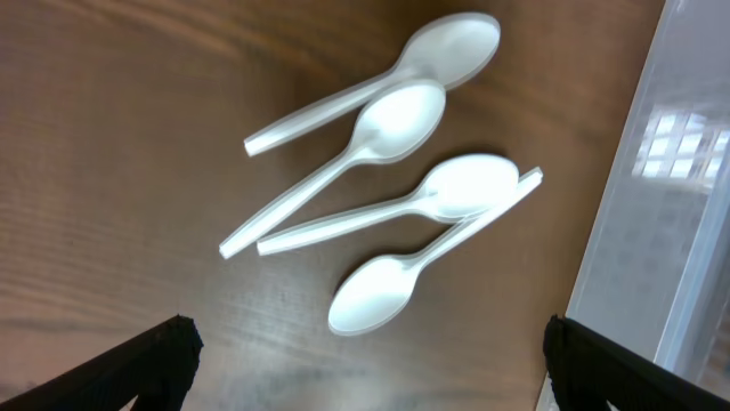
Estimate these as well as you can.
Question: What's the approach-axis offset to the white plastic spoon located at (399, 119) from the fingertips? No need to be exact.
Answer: About 16 cm.

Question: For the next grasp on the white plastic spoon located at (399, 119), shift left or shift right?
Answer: Right.

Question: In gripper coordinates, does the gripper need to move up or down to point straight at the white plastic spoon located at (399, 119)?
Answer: Up.

